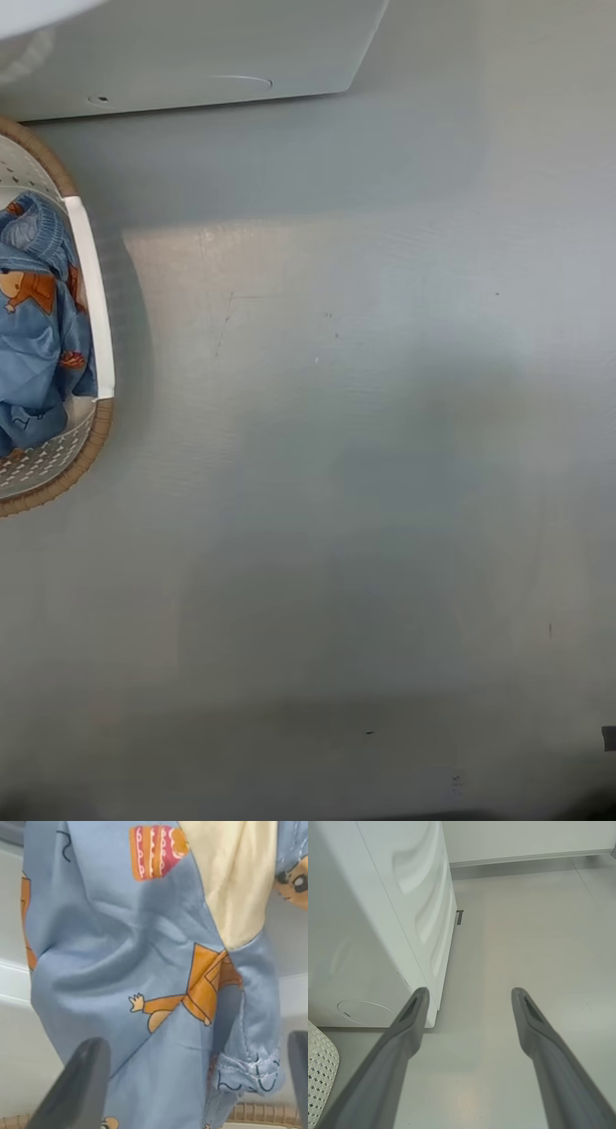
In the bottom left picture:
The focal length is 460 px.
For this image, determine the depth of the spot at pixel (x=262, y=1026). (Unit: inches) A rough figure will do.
7 in
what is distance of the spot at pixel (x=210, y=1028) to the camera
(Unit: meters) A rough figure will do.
0.18 m
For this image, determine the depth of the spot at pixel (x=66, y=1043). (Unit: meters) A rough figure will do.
0.20 m
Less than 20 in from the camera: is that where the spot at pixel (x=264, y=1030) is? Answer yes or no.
yes
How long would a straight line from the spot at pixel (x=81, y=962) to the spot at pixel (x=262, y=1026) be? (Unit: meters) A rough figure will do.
0.08 m
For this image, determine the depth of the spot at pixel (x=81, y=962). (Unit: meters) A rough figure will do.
0.18 m
